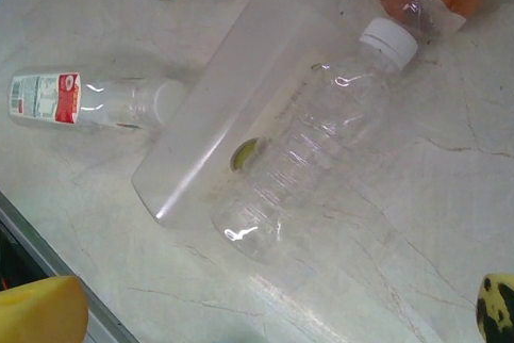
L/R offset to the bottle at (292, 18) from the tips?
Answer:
Right 0.3 in
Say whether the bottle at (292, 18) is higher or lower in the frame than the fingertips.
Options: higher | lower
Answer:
higher
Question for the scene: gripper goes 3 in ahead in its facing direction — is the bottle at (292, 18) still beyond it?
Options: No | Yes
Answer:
Yes
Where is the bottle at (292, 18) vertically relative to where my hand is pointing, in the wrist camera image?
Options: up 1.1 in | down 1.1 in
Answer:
up 1.1 in
